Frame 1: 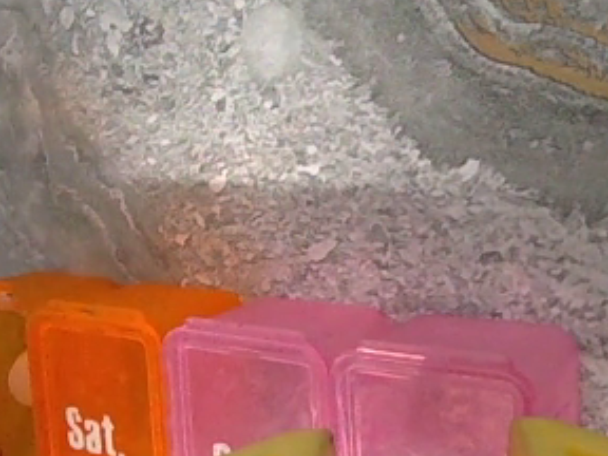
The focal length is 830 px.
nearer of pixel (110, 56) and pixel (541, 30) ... pixel (541, 30)
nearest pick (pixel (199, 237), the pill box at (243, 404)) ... the pill box at (243, 404)
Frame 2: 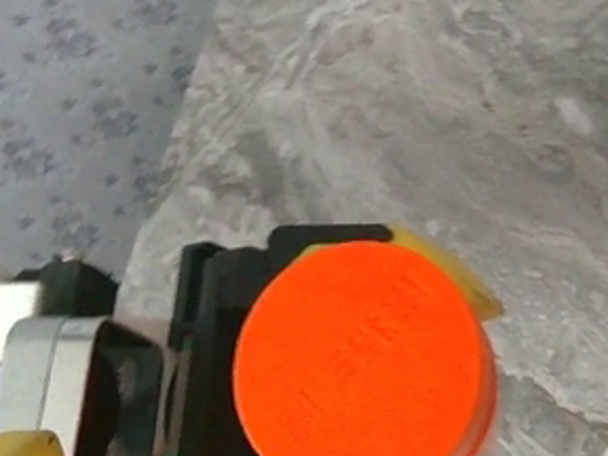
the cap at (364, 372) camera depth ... 16cm
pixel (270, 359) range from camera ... 17cm
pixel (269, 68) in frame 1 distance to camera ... 13cm
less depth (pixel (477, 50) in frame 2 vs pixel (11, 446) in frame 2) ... pixel (11, 446) in frame 2
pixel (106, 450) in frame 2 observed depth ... 21cm
